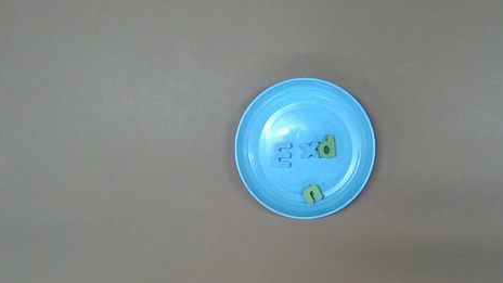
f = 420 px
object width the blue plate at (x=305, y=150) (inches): 7.8
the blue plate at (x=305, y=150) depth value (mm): 614
